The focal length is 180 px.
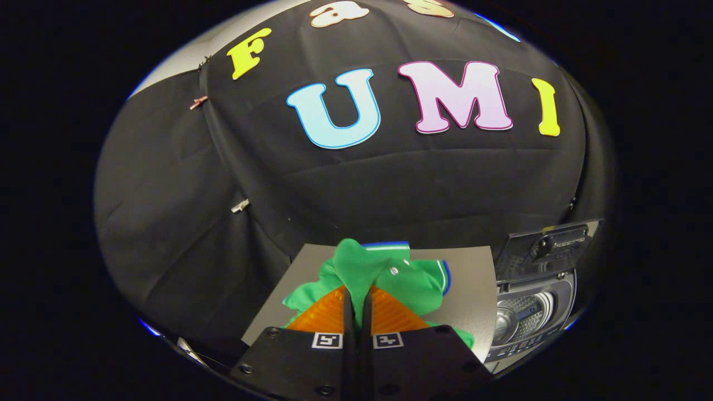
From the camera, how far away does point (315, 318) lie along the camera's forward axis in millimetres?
82

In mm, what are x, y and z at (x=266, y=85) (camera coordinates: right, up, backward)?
(-377, 536, -475)

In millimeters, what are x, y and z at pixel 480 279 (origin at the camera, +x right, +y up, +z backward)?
(183, -134, -205)

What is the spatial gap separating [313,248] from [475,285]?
0.34 metres

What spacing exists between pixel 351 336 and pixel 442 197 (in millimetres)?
742

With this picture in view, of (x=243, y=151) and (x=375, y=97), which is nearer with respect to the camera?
(x=375, y=97)

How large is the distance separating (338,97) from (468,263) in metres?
0.65

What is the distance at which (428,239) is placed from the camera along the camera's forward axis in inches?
34.51

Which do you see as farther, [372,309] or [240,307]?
[240,307]

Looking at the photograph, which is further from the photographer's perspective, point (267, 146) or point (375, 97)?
point (267, 146)

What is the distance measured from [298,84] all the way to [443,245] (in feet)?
3.62

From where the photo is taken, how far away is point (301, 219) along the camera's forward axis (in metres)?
0.90

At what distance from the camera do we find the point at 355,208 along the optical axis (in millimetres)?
809

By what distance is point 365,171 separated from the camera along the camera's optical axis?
69.1 cm

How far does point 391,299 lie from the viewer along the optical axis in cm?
10.7

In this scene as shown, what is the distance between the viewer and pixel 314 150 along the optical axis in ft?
2.14

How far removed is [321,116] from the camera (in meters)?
0.56

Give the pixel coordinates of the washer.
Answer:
[535,312]
